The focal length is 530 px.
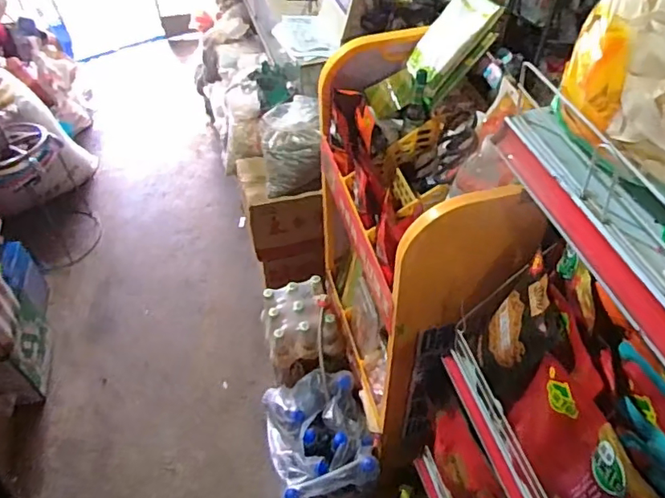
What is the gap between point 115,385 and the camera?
1751 millimetres

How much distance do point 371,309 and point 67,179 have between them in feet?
5.976

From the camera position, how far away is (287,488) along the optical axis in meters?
1.130

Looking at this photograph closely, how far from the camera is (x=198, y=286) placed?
2164 mm

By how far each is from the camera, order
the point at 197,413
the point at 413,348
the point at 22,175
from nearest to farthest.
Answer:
the point at 413,348 → the point at 197,413 → the point at 22,175

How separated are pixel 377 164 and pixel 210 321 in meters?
1.206

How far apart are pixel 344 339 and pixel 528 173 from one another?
3.230ft

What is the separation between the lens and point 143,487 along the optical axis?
154.1 cm

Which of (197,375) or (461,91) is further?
(197,375)

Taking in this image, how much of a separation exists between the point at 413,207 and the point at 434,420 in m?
0.390

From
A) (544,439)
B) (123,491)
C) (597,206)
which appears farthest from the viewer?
(123,491)

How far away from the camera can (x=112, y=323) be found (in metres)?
2.032

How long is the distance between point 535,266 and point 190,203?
204.5 centimetres

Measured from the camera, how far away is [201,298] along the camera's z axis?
83.50 inches

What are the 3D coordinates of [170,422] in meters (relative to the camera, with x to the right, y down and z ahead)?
(-0.502, 0.537, 1.661)

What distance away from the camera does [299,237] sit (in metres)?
1.864

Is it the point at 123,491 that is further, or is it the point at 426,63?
the point at 123,491

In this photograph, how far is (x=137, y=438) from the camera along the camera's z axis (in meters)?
1.630

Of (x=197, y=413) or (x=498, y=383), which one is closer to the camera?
(x=498, y=383)

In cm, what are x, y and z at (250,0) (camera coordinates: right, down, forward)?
(-35.9, -108.5, 233.5)

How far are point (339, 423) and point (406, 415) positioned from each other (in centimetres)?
20.7

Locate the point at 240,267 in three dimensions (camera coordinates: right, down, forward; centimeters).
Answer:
(-37.2, 7.3, 216.3)

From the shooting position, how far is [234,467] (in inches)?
64.65
